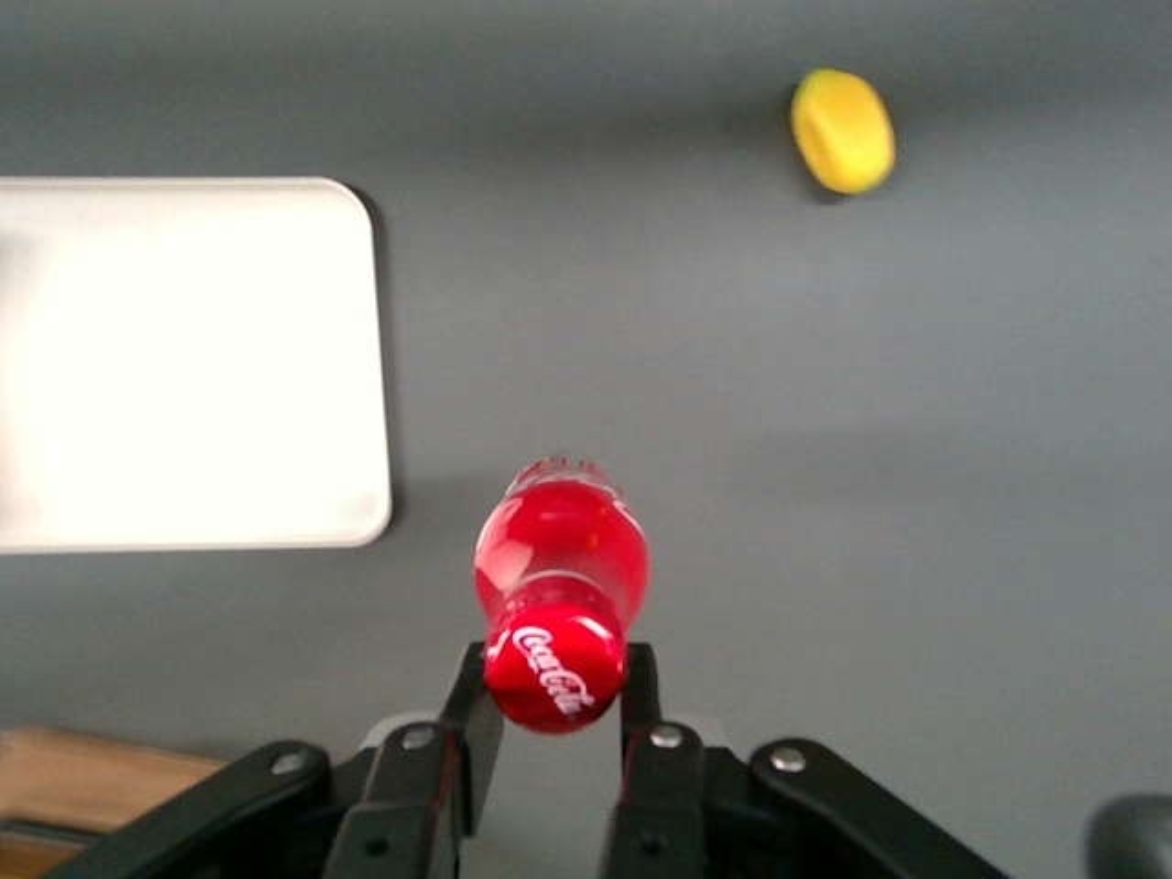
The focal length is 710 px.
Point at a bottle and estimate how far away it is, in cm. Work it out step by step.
Pixel: (563, 544)
Opposite edges: (478, 595), (643, 595)
Apparent span = 643 - 478 = 165 px
True span ≈ 4.0 cm
Distance = focal length × true span / apparent span = 710 × 4.0 / 165 = 17.2 cm
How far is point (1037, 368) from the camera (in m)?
0.543
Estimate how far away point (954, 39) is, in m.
0.493
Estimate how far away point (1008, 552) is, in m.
0.572
